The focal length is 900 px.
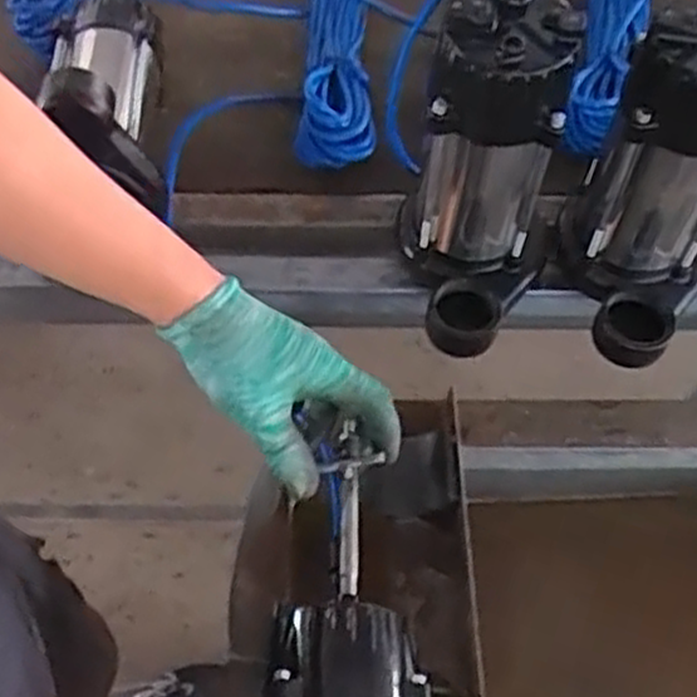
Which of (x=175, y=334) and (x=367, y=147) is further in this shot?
(x=367, y=147)

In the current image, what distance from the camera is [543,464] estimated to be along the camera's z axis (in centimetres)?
70.1

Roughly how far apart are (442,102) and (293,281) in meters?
0.223

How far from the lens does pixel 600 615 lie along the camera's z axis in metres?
0.737

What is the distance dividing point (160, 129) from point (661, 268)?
0.475 m

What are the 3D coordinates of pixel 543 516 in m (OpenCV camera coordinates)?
(0.160, 0.138, 0.750)

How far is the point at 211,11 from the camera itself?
0.863m

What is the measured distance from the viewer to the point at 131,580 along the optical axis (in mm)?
1494

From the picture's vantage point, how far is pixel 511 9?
0.594m

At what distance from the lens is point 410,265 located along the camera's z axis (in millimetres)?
759

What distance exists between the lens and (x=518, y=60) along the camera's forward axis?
551mm

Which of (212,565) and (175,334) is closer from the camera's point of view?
(175,334)

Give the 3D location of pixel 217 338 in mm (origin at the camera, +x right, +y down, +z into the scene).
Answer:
(-78, -6, 536)

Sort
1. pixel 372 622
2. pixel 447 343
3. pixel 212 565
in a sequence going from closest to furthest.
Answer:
pixel 372 622, pixel 447 343, pixel 212 565

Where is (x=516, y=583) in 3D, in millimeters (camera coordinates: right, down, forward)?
(136, 190, 741)

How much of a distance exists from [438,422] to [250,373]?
0.177 m

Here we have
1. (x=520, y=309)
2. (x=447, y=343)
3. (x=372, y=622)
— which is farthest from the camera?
(x=520, y=309)

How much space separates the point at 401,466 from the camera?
0.658 m

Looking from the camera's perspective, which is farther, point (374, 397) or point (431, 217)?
point (431, 217)

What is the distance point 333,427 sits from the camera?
1.977ft

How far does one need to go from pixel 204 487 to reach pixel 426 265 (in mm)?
943

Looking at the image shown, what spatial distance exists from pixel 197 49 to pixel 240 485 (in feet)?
2.842

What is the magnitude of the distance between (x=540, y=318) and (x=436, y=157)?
21.3 centimetres
